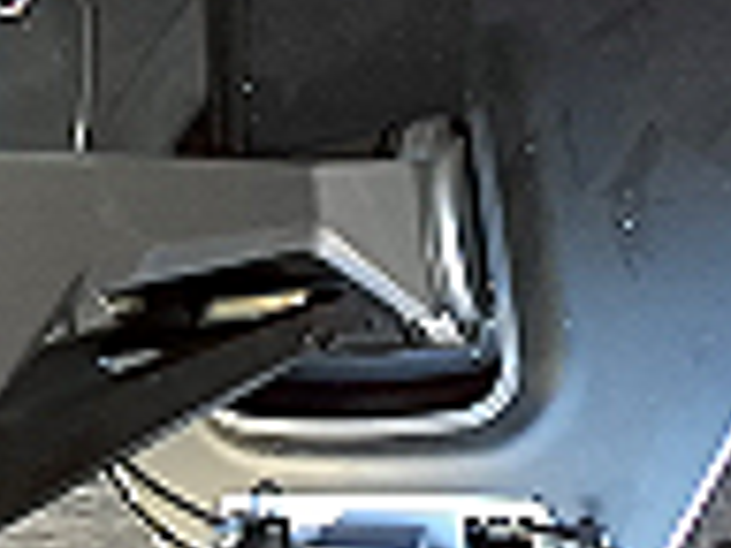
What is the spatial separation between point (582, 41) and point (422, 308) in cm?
19.6

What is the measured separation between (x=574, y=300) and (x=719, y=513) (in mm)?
422

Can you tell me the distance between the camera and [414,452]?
16.41 inches

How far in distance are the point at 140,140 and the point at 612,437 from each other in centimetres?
38.1

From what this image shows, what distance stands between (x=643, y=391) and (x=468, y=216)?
0.462ft

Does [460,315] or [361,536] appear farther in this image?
[361,536]

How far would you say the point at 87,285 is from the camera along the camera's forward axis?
14.8 cm

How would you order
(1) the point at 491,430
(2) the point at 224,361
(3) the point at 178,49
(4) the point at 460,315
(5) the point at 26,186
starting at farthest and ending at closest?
(3) the point at 178,49 > (1) the point at 491,430 > (4) the point at 460,315 > (2) the point at 224,361 > (5) the point at 26,186

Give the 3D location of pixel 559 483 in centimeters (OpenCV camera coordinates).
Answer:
(11.3, 12.2, 38.8)

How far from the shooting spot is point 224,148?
1.569ft

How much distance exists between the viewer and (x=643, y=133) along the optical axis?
1.207 ft

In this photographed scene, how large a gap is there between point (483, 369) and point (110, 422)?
30.1 cm

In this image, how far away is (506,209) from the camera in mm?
396

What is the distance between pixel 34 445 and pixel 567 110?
1.093 feet

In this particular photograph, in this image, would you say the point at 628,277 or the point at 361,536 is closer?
the point at 628,277

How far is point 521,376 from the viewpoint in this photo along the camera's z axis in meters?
0.393

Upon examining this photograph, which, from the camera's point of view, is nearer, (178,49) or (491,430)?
(491,430)

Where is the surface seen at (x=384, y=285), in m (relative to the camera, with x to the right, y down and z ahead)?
(0.008, 0.005, 0.285)

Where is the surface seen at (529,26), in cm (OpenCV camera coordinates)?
(9.9, -14.9, 39.2)

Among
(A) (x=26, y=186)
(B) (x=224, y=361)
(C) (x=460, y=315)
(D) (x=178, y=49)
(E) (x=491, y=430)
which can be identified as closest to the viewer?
(A) (x=26, y=186)

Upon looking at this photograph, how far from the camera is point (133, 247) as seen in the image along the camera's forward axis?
6.26 inches

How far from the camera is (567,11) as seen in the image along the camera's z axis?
383 millimetres

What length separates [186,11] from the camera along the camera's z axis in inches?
18.99
